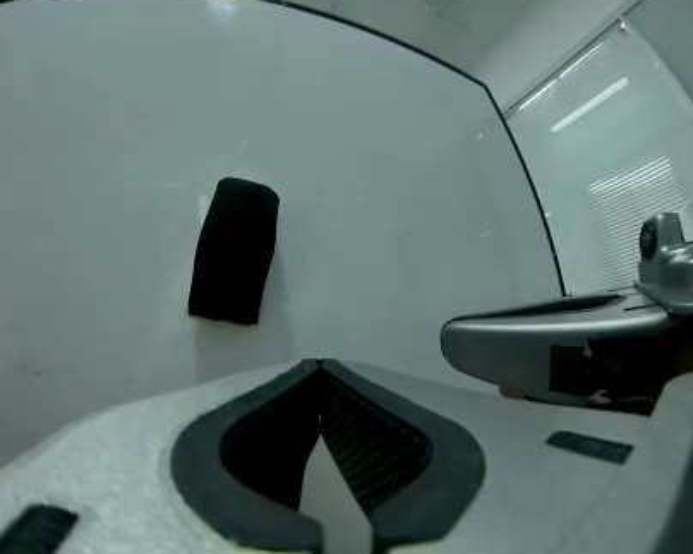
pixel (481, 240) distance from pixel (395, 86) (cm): 28.7
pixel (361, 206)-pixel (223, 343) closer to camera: pixel (223, 343)
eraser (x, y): (232, 249)
